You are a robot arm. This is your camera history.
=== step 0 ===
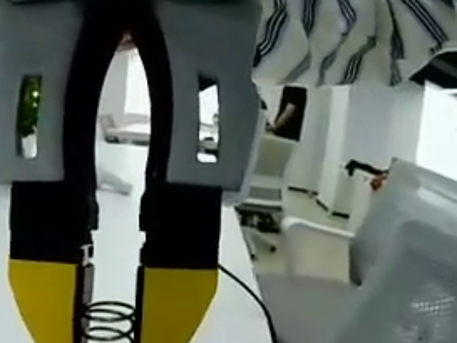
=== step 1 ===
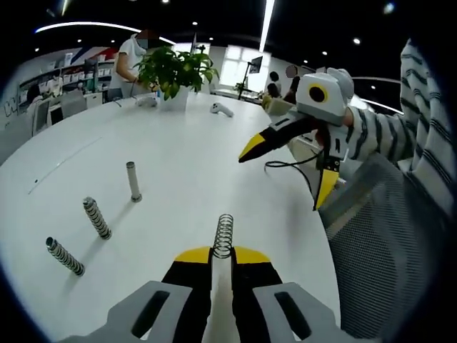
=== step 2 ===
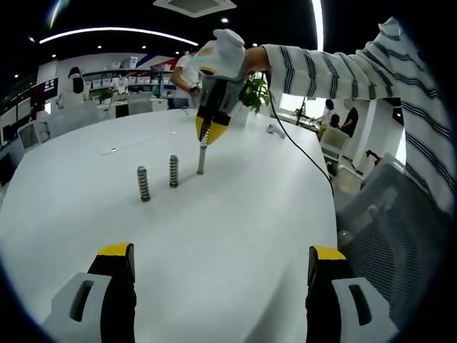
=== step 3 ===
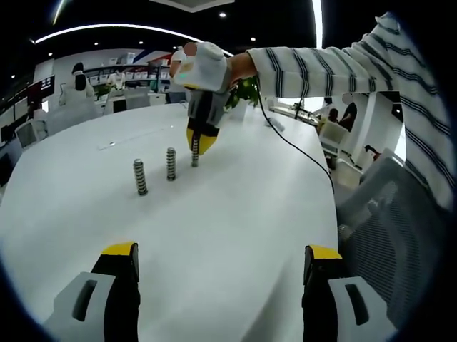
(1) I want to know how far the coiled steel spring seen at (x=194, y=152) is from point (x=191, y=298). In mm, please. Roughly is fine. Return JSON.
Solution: {"answer_mm": 254}
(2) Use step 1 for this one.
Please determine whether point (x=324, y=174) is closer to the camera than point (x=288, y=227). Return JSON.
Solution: {"answer": true}
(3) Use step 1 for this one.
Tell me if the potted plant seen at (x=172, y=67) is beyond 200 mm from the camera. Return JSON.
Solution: {"answer": true}
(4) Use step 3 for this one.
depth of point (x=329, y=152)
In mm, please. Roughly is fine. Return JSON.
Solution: {"answer_mm": 2088}
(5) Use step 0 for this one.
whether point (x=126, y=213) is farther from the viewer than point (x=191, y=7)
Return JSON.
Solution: {"answer": true}
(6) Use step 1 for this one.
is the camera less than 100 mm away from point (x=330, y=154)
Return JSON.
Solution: {"answer": false}
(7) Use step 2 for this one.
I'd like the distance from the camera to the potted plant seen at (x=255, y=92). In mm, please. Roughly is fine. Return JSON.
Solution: {"answer_mm": 707}
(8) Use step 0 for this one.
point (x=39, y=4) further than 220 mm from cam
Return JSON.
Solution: {"answer": false}
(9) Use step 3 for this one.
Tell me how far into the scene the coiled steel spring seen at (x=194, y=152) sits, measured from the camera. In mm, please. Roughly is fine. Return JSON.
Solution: {"answer_mm": 297}
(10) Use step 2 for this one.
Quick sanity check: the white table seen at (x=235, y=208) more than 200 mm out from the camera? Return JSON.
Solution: {"answer": true}
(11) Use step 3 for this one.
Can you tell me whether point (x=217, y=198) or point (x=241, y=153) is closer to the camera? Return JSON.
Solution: {"answer": "point (x=217, y=198)"}
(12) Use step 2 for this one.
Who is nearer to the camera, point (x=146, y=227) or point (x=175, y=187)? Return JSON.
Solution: {"answer": "point (x=146, y=227)"}
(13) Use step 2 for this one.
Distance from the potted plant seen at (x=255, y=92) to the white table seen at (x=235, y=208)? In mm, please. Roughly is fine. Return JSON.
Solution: {"answer_mm": 705}
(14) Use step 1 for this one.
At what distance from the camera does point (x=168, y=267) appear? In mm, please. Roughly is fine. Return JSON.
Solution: {"answer_mm": 129}
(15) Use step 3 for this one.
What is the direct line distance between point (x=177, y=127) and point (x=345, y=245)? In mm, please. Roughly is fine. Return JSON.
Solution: {"answer_mm": 617}
